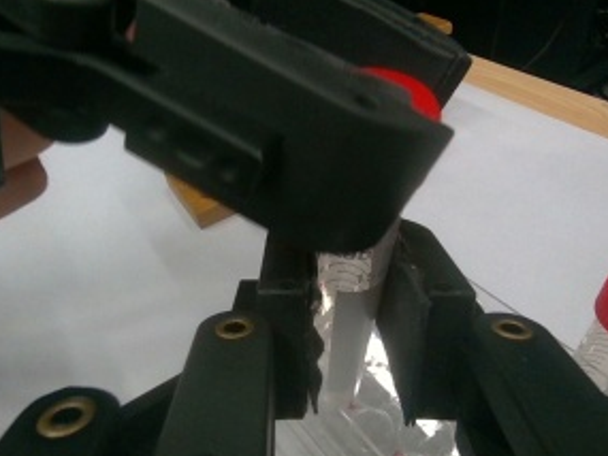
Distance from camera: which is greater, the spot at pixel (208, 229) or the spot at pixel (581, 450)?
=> The spot at pixel (208, 229)
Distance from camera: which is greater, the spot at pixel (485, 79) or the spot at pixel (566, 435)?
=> The spot at pixel (485, 79)
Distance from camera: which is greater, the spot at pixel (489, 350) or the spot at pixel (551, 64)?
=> The spot at pixel (551, 64)
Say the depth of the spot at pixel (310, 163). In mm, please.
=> Approximately 48 mm
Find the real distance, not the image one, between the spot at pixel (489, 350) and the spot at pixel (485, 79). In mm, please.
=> Approximately 504 mm
